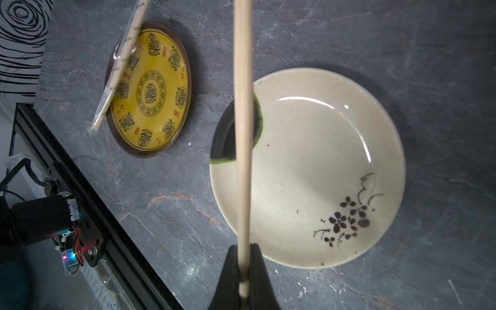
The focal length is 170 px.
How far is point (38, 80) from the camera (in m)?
0.38
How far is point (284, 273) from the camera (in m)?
0.17
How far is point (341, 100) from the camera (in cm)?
12.8
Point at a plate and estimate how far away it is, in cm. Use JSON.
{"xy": [322, 149], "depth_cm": 14.3}
